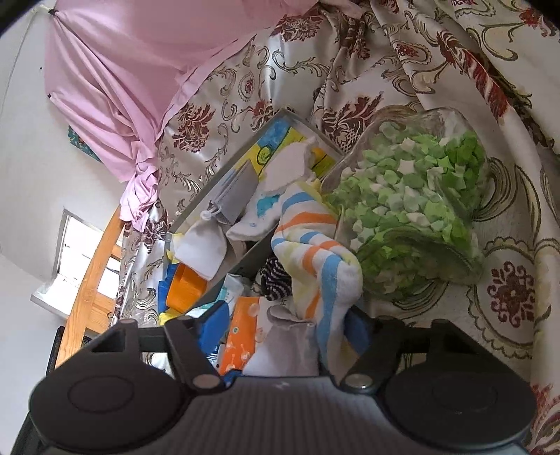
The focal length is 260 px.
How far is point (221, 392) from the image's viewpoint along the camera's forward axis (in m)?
0.053

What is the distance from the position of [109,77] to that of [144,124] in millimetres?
283

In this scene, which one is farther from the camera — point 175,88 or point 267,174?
point 175,88

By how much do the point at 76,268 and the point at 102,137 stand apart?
1.320 m

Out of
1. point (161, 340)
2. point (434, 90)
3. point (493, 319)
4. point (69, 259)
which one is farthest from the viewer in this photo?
point (69, 259)

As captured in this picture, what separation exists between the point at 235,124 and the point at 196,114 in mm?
169

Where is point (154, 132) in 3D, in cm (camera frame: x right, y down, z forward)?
(-49.6, -43.1, 84.6)

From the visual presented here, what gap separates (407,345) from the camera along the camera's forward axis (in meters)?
0.070

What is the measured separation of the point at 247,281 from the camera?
0.290 meters

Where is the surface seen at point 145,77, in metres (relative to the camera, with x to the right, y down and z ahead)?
(-0.520, -0.627, 0.728)

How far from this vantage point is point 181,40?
2.130ft

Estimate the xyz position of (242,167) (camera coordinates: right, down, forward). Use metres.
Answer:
(-0.058, -0.108, 0.352)

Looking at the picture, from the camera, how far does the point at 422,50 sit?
23.4 centimetres

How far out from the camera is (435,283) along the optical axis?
168mm

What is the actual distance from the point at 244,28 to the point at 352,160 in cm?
79.7

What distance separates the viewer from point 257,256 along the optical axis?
0.292 m

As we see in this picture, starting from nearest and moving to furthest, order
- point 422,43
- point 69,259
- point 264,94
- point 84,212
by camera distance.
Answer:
point 422,43 < point 264,94 < point 84,212 < point 69,259

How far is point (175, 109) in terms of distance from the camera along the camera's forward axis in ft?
2.118

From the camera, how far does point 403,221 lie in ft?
0.500

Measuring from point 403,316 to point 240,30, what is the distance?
93.3cm

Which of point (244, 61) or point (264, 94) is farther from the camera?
point (244, 61)

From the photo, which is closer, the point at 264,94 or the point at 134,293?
the point at 264,94

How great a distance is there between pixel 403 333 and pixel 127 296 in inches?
23.69
